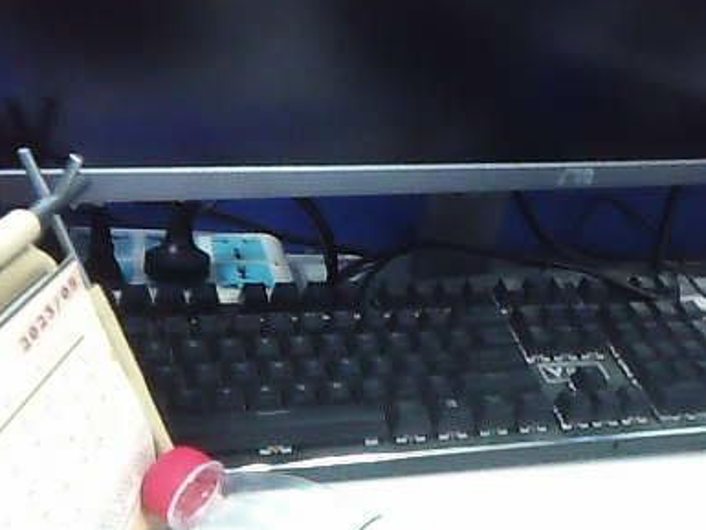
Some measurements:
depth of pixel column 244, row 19 ~15.0in
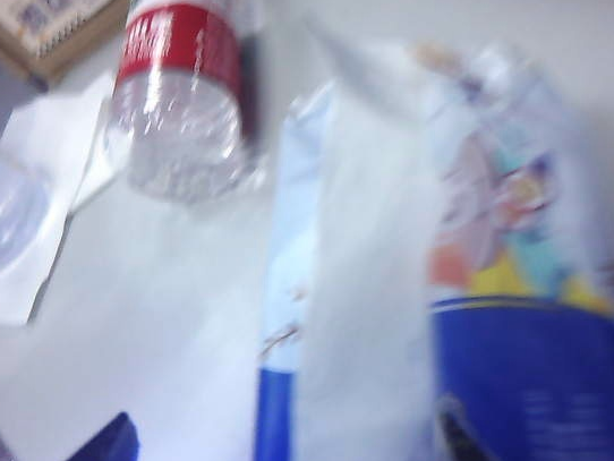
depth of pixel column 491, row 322 ~5.0in
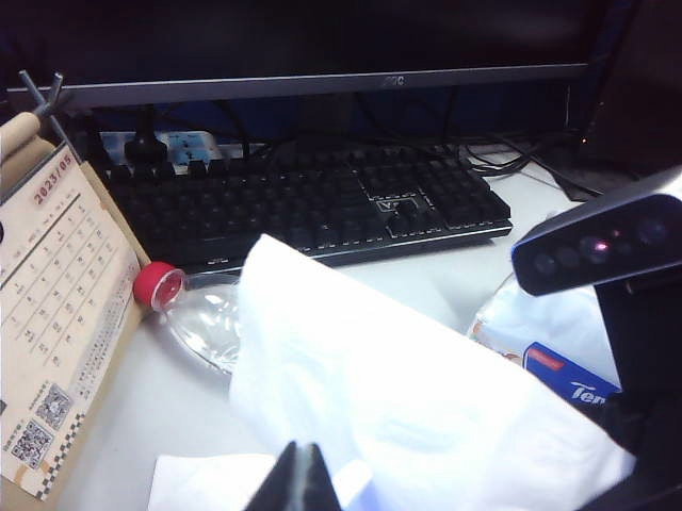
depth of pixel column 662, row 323 ~6.0in
